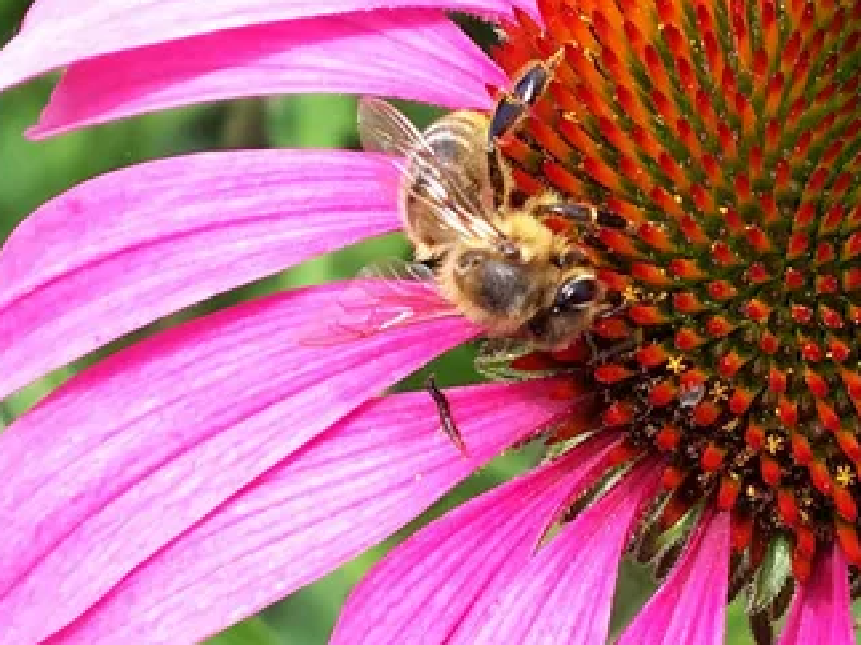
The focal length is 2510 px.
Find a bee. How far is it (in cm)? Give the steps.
Pixel: (489, 222)
Opposite edges: (377, 99), (569, 342)
Apparent size = √((569 − 377)² + (342 − 99)²) = 310 px
True size ≈ 1.4 cm
Depth = focal length × true size ÷ apparent size = 2510 × 1.4 ÷ 310 = 11.3 cm
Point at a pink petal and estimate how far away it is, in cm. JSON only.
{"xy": [265, 547], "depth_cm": 10.8}
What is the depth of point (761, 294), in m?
0.118
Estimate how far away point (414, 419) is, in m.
0.116
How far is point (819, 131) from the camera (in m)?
0.121
